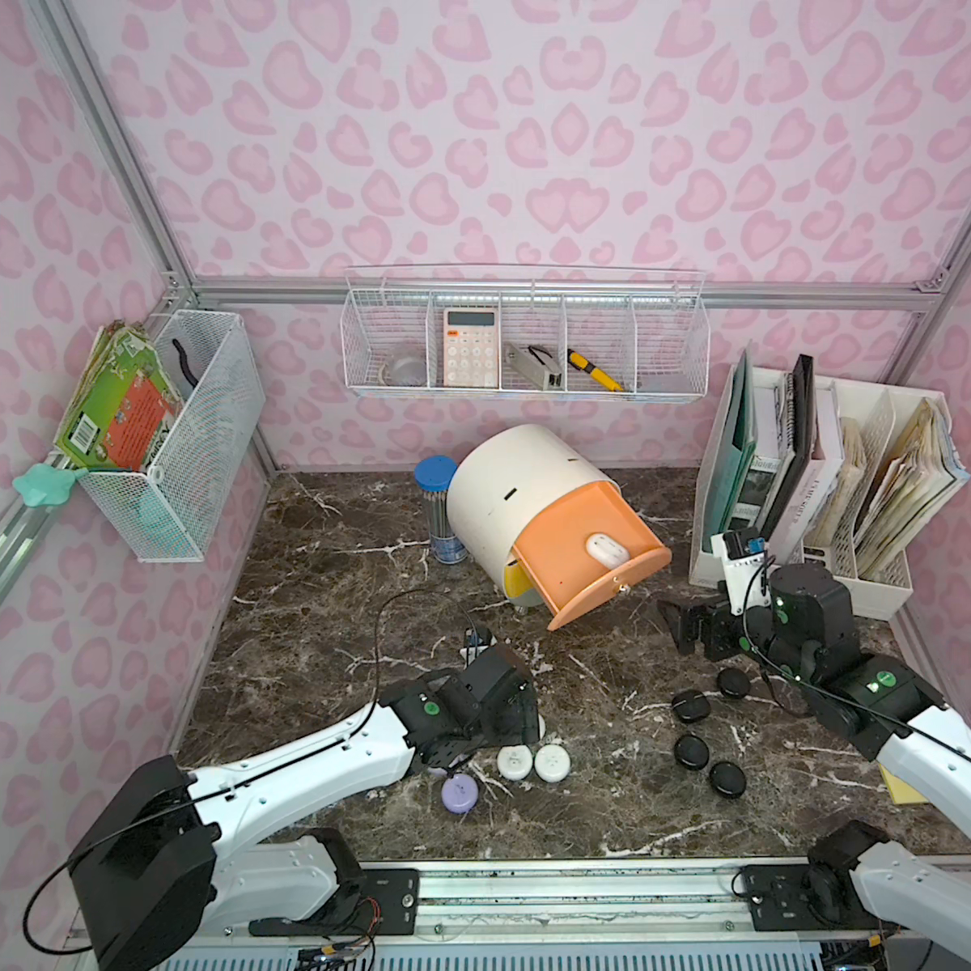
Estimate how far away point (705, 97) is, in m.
0.792
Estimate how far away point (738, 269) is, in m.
0.966
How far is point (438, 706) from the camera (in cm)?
59.8
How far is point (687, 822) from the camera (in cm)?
81.2
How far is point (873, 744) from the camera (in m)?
0.521
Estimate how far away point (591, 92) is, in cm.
78.4
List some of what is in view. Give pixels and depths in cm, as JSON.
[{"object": "yellow middle drawer", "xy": [516, 580], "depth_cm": 87.4}, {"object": "white round drawer cabinet", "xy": [502, 478], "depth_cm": 93.1}, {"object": "black item in basket", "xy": [181, 353], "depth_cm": 89.8}, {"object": "round metal tin", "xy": [409, 370], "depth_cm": 97.1}, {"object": "blue lid pencil jar", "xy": [434, 473], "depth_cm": 94.2}, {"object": "grey stapler", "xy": [542, 376], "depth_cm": 91.2}]
